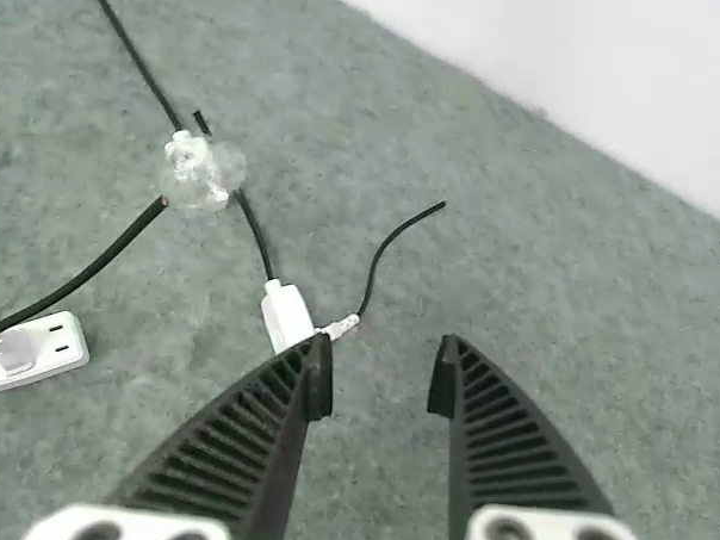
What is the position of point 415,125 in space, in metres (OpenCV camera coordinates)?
(0.048, -0.125, 0.462)

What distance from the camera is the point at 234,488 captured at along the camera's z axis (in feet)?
0.282

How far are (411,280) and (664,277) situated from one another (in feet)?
0.877

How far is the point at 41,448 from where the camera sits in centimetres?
30.0

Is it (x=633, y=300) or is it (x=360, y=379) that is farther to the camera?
(x=633, y=300)

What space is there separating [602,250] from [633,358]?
99mm

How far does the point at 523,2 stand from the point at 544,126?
123 millimetres

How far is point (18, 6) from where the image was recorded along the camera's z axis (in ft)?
1.232

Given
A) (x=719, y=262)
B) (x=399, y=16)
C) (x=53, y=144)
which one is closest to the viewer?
(x=53, y=144)

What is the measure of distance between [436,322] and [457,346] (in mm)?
286

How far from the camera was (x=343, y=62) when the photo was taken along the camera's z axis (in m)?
0.458

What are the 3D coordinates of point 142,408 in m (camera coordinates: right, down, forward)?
(-0.128, 0.081, 0.323)

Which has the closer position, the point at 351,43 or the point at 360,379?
the point at 360,379

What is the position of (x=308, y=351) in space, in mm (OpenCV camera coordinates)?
(-12, 19, 125)

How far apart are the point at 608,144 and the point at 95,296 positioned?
475 millimetres

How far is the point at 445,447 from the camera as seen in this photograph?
379mm

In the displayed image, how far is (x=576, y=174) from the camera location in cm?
50.9

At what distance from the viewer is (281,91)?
16.83 inches

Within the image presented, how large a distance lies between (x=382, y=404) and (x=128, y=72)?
0.296 m

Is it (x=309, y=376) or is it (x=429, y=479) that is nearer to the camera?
(x=309, y=376)

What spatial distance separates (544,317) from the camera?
44.3 cm

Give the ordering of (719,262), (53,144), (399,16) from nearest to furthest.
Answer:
(53,144), (399,16), (719,262)

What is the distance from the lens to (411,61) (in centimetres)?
48.5
